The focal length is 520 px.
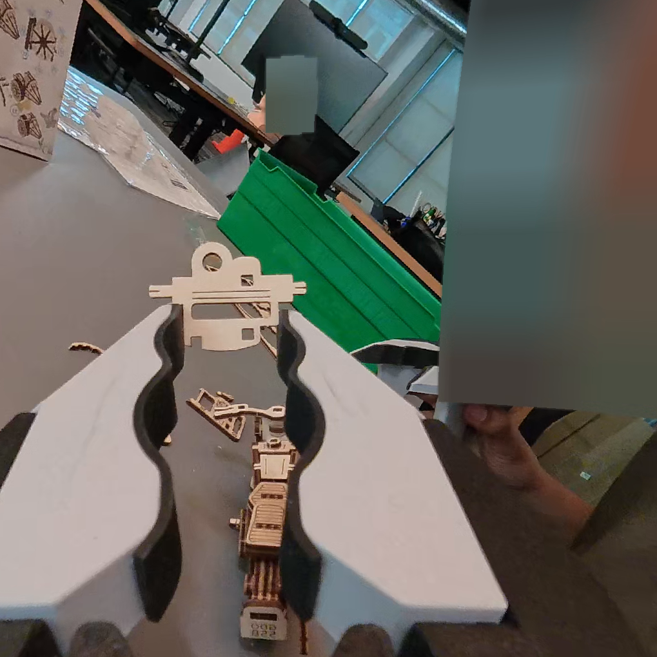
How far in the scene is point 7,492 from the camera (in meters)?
0.069

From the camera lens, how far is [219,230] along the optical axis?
0.630 meters

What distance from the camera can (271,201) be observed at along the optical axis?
0.602 metres

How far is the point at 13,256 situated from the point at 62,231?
6.8 cm

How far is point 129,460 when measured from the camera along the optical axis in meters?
0.078

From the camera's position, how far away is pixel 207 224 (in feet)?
2.000

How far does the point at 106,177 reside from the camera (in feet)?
1.551

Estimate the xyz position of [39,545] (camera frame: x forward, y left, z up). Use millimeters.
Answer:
(63, 39, -29)

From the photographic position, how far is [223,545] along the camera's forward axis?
0.726ft

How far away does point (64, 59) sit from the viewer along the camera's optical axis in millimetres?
388

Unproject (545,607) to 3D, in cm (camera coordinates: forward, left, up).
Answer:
(6.7, -2.6, -3.5)

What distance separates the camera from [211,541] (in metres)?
0.218

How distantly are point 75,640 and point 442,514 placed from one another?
52mm

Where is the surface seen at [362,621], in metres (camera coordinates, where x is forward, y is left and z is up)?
(0.067, -0.004, -0.039)
